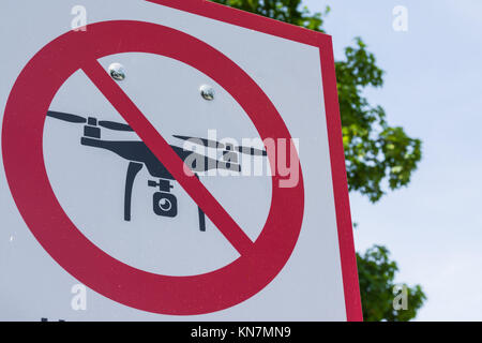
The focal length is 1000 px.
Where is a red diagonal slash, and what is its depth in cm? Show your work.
Location: (168, 157)
Edge pixels: (89, 62), (247, 249)
Apparent size = sqrt((247 - 89)^2 + (249 - 62)^2) = 245 px
Actual size: about 30.0 cm
Depth = focal length * actual size / apparent size = 1000 * 30.0 / 245 = 122.4 cm
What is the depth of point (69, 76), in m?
1.196
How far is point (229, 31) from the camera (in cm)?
136.2
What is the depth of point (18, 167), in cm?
112.4
